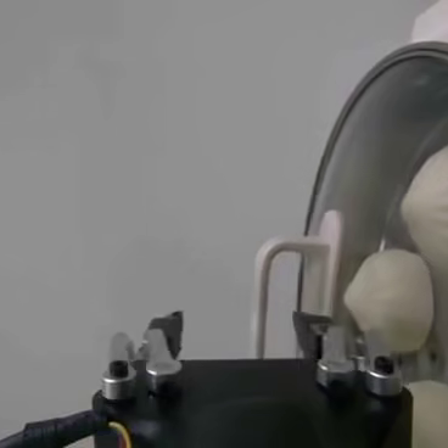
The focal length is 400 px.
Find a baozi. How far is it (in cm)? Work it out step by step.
Location: (388, 296)
Opposite edges: (345, 300), (432, 300)
Size in pixels = 432 - 345 = 87 px
Actual size: about 6.2 cm
Distance from the camera = focal length * actual size / size in pixels = 400 * 6.2 / 87 = 28.5 cm
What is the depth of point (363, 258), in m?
0.337
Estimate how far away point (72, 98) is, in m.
0.550
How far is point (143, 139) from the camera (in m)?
0.555
